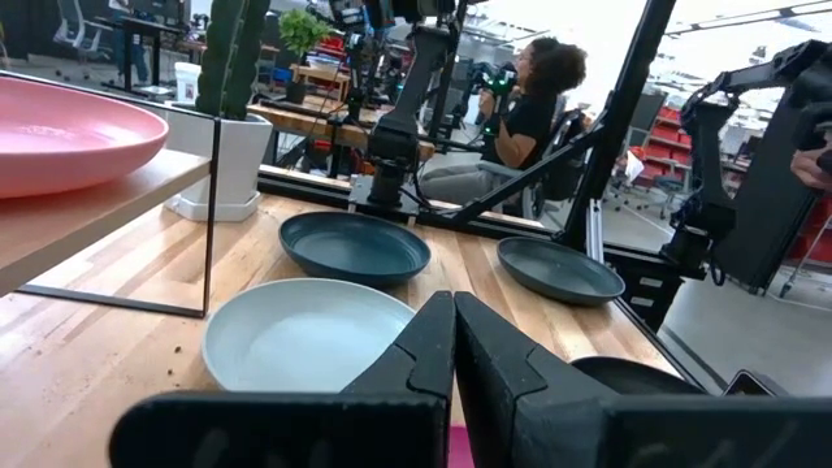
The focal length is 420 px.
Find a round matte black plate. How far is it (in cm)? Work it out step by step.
Pixel: (345, 246)
Edge pixels: (280, 235), (428, 261)
Size in the image = √((428 − 280)² + (261 − 235)²) = 150 px
Physical size ≈ 19.9 cm
Depth = focal length × physical size / size in the image = 420 × 19.9 / 150 = 55.7 cm
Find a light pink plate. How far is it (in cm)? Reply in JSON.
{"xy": [87, 150], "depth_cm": 19.2}
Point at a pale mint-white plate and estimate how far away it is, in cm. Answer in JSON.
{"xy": [302, 332], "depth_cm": 40.7}
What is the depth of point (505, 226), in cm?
83.0
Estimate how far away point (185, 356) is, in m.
0.342
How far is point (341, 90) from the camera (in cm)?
238.3
